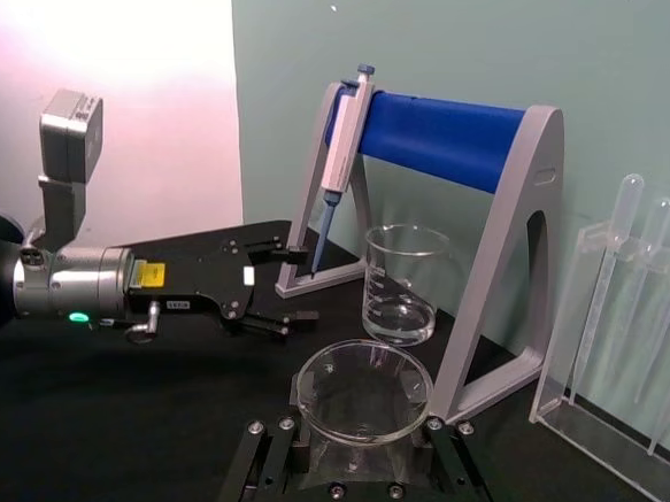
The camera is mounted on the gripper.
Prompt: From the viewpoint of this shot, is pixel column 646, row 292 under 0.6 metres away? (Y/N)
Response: Y

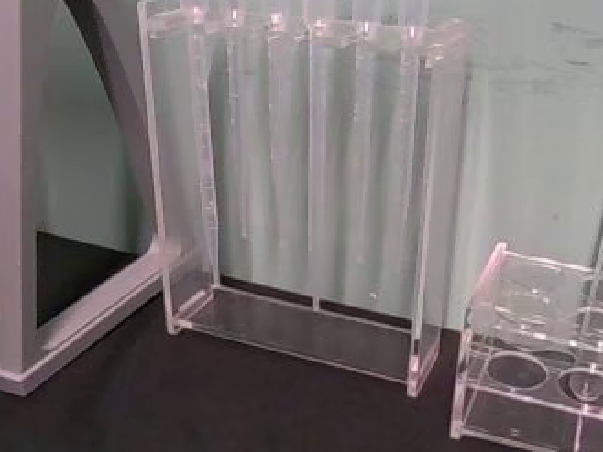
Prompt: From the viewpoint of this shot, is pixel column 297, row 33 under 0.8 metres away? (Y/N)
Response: Y

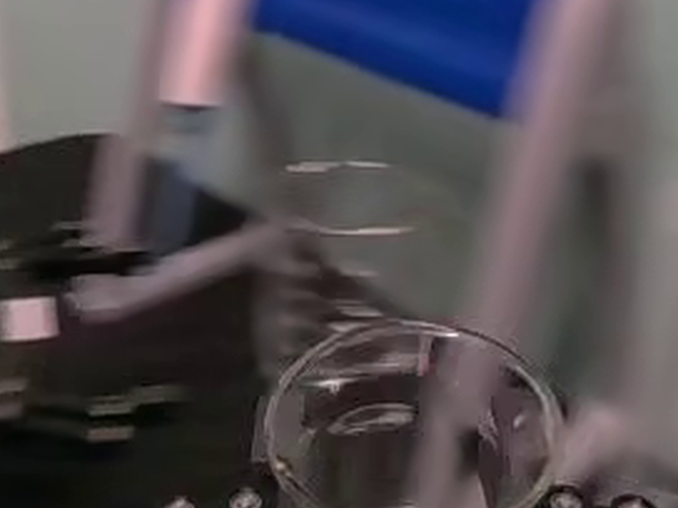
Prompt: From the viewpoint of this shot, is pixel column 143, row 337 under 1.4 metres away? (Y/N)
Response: Y

